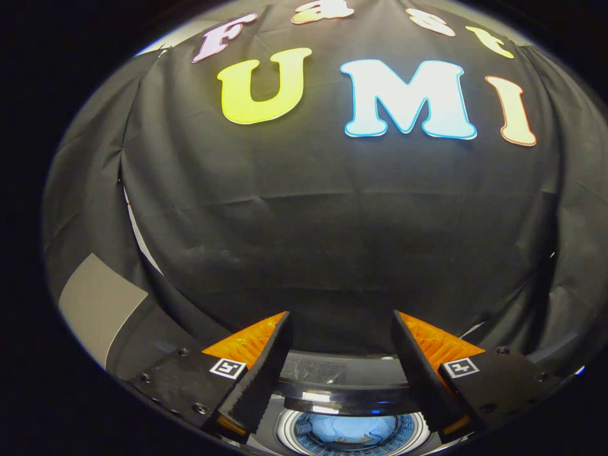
Measured from the camera, the closer of point (292, 133) and point (233, 199) is point (292, 133).
The estimated depth of the black cloth wall at pixel (341, 240) from the camera is 596 mm.
Between point (266, 104) and point (189, 163), the more distant from the lens is point (189, 163).
The scene depth at point (329, 179) is 532 mm.
